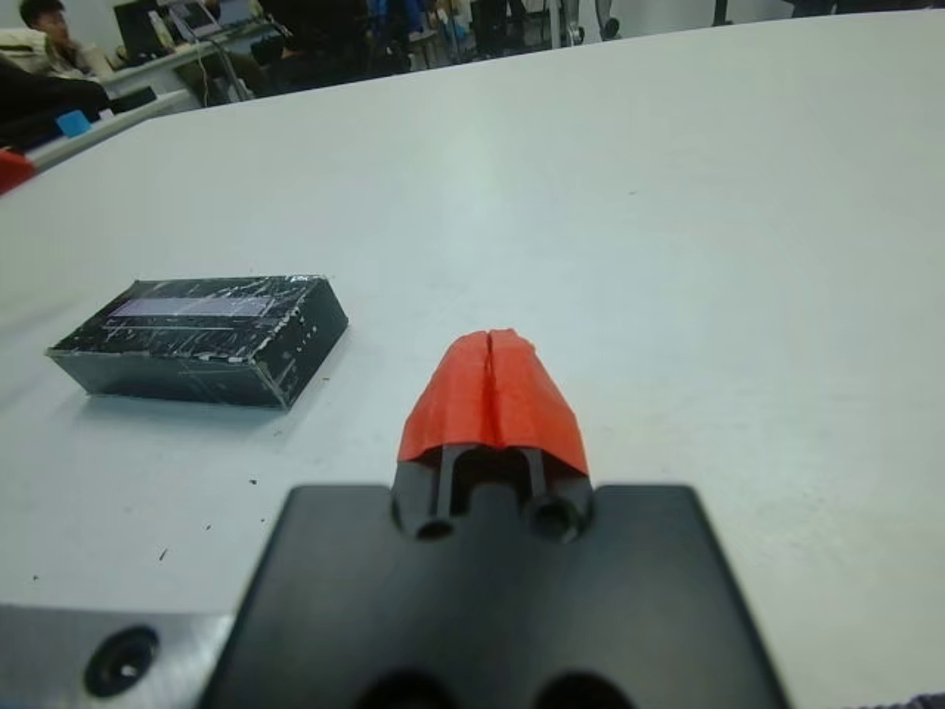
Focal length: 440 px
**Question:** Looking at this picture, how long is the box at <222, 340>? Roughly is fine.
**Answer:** around 12 centimeters

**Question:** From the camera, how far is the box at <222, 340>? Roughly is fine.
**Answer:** around 17 centimeters

